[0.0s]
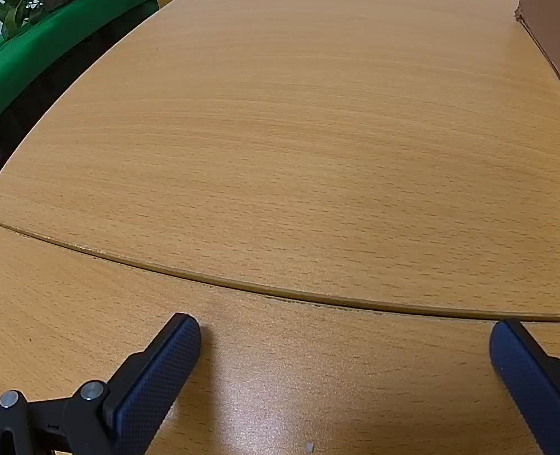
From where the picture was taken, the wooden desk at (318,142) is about 16.4 centimetres away.
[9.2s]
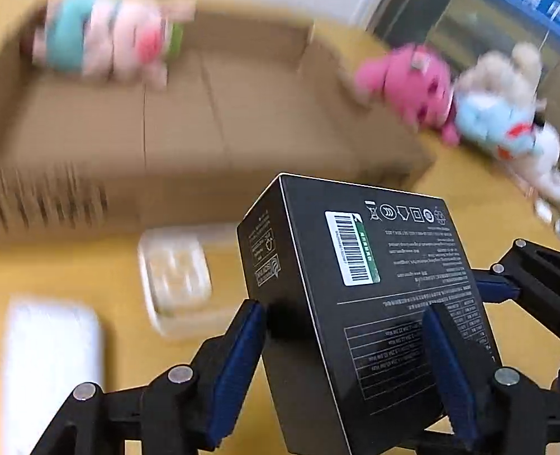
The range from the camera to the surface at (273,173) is 22.3 centimetres.
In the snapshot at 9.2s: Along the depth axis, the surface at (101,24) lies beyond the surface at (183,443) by 22.4 centimetres.
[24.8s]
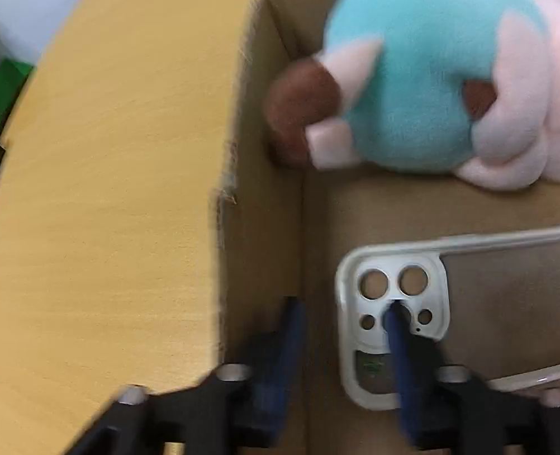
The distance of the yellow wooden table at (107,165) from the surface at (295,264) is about 19.4 centimetres.
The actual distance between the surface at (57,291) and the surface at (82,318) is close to 4.2 centimetres.
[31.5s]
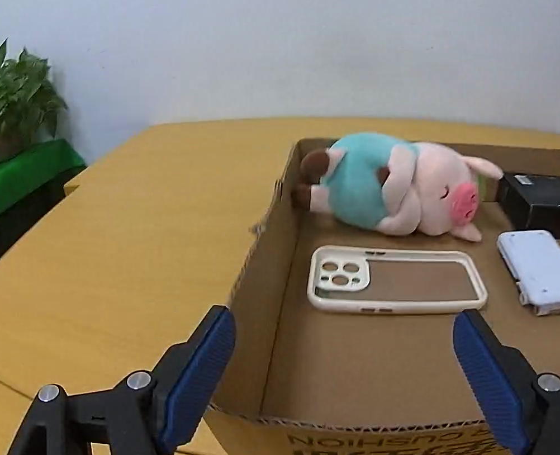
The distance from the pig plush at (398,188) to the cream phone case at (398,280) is 8.1 centimetres.
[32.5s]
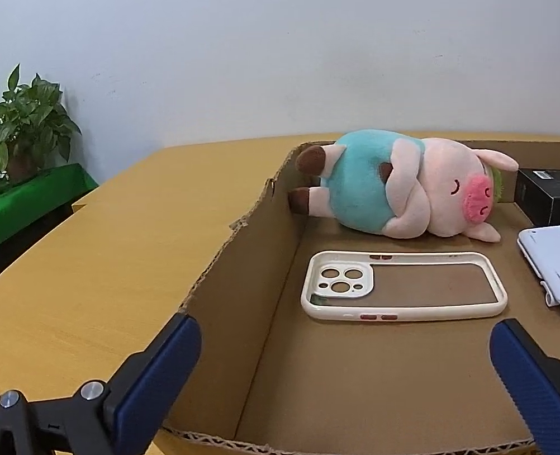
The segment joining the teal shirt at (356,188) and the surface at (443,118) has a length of 56.7 centimetres.
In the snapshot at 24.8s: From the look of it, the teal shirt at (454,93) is 11.4 centimetres from the camera.
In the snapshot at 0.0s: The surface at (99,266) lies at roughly 14.2 centimetres from the camera.
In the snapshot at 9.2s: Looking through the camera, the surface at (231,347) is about 9.2 centimetres away.
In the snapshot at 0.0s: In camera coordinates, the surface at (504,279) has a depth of 10.9 centimetres.
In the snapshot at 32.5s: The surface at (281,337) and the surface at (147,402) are 15.1 centimetres apart.
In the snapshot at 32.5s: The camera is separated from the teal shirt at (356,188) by 27.5 centimetres.
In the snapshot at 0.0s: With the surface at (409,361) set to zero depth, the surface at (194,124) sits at 8.6 centimetres.
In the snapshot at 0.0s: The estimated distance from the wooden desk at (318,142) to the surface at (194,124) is 7.4 centimetres.
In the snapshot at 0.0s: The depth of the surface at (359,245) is 12.9 centimetres.
